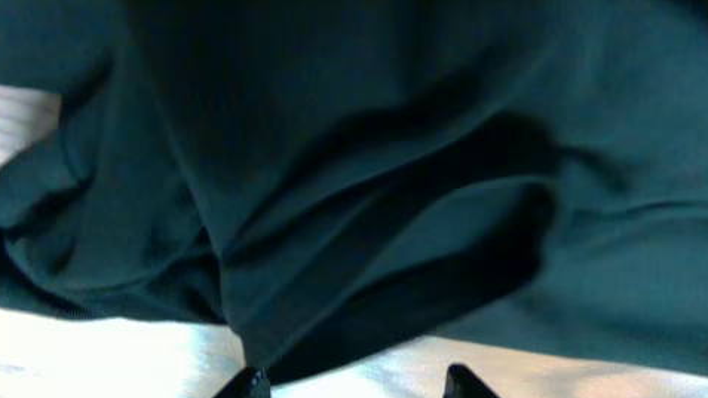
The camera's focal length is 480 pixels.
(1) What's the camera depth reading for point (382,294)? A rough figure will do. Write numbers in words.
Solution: eighteen centimetres
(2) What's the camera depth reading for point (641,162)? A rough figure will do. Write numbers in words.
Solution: seventeen centimetres
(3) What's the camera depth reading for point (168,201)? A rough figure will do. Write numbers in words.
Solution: thirteen centimetres
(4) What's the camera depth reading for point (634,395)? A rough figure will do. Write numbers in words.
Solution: twenty-eight centimetres
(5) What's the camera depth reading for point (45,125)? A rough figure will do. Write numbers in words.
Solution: fifteen centimetres
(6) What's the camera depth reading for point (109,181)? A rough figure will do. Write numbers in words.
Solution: twelve centimetres
